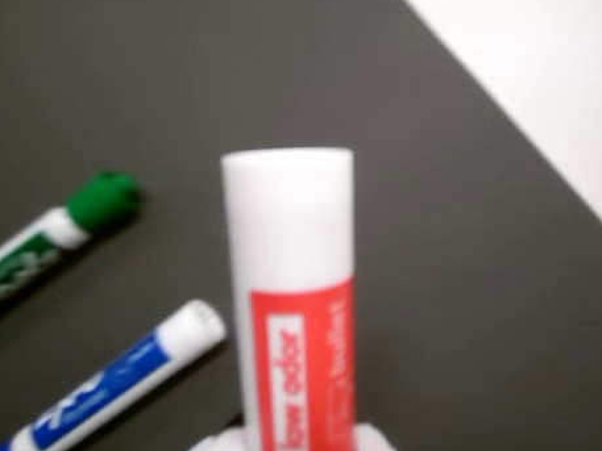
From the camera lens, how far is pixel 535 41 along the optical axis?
0.595 feet

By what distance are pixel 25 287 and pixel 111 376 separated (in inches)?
2.75

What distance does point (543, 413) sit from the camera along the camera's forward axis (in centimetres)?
17.0

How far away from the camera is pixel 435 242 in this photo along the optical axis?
184 millimetres

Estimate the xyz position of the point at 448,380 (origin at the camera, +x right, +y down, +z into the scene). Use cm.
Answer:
(5.7, 6.0, 17.8)

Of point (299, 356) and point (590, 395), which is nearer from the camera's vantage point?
point (299, 356)

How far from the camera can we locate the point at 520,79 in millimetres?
182

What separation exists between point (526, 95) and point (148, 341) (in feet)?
0.60

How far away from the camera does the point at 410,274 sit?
185 millimetres

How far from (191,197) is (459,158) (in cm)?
11.7

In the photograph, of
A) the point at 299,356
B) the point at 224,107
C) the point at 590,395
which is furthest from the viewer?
the point at 224,107

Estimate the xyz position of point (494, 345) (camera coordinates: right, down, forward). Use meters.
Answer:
(0.074, 0.046, 0.175)

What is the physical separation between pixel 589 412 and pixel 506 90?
0.414 ft

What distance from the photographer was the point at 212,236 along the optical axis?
204 millimetres

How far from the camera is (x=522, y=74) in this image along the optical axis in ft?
0.60

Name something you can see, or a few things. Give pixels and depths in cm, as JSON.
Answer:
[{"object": "mat", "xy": [488, 321], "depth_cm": 17.7}, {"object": "red marker", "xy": [295, 335], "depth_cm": 7.2}]

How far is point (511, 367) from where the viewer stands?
17.3cm

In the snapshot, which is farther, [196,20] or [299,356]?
[196,20]
